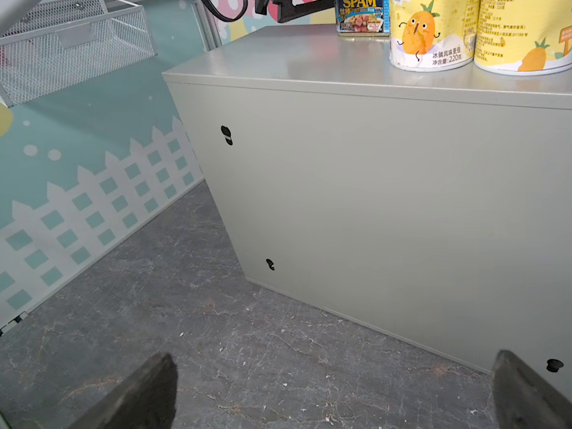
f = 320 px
The side of the gripper that the SPAM tin @ (362, 13) is on is the right.
From the viewpoint of this photo, the SPAM tin @ (362, 13) is 369 millimetres away.
